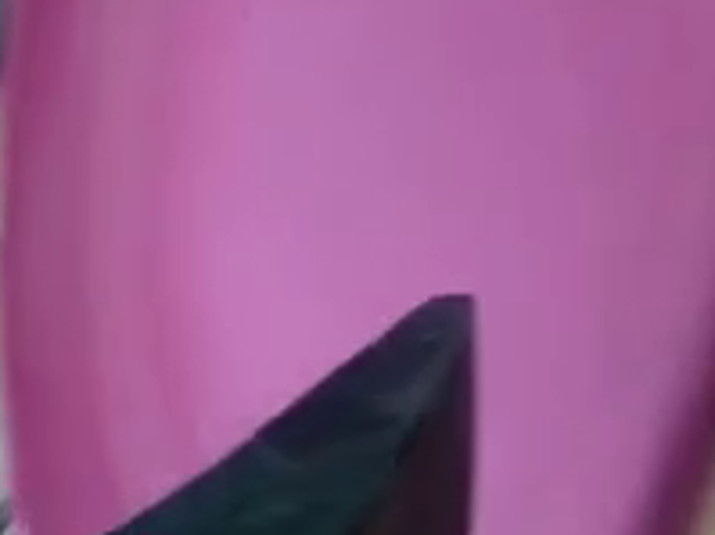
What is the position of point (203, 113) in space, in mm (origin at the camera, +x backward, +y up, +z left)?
(-201, 26, 25)

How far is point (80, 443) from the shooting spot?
212 millimetres

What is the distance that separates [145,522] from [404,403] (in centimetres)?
2.0

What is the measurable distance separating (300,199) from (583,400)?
0.241 ft

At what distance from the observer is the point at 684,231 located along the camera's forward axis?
0.324 feet

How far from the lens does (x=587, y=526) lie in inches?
4.03

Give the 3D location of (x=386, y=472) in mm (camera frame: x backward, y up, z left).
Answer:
(-73, -12, -2)

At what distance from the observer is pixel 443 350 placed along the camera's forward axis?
9.2cm

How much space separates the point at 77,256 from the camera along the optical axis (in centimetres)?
22.6

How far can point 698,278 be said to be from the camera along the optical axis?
94 millimetres

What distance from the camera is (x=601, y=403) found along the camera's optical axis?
0.105m

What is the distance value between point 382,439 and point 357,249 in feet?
0.262

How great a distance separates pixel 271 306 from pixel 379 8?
0.046 m

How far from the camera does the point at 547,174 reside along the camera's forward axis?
0.400ft

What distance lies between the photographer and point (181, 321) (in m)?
0.198

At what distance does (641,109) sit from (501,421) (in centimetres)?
3.5

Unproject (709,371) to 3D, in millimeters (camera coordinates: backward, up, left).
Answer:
(-89, -8, -28)
